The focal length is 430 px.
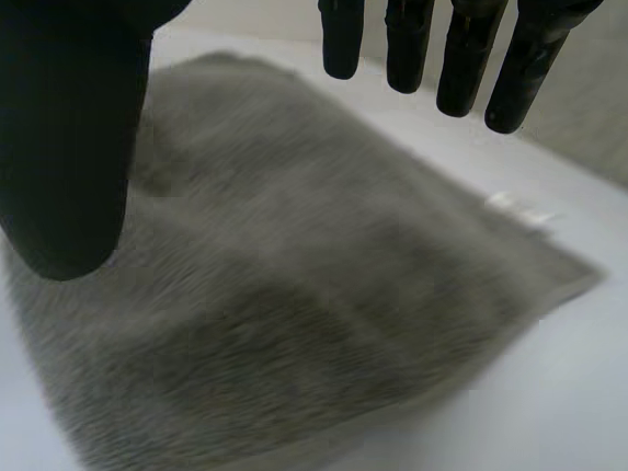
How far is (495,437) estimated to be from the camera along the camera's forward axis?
0.172 metres

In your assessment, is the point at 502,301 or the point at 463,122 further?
the point at 463,122

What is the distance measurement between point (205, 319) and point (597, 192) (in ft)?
1.625

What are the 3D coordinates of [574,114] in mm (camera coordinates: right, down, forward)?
(348, -162, 561)

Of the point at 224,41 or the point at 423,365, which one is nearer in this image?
the point at 423,365

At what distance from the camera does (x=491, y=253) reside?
28.6 centimetres

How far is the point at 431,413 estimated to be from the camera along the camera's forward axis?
17.3cm

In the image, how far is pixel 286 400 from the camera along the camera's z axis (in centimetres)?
16.3

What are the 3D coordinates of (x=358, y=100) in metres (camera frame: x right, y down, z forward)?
(0.058, -0.173, 0.548)

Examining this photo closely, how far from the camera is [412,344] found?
20.0cm

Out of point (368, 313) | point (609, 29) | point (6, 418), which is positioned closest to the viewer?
point (6, 418)

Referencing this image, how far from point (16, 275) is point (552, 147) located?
62.9 cm

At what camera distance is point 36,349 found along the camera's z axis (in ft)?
0.529

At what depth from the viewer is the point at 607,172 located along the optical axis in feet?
1.784

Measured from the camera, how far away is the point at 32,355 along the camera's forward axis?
0.524ft

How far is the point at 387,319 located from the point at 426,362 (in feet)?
0.090

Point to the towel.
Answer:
[275, 320]

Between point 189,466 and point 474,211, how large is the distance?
27.5cm
